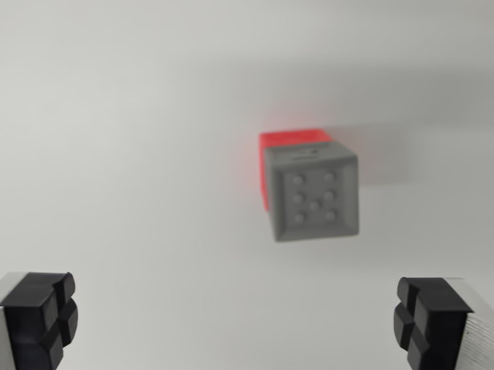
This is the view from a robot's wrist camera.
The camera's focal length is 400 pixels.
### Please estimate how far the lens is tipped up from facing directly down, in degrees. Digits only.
15

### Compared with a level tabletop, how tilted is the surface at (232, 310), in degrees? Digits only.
0

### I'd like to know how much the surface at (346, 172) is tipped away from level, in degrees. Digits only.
7

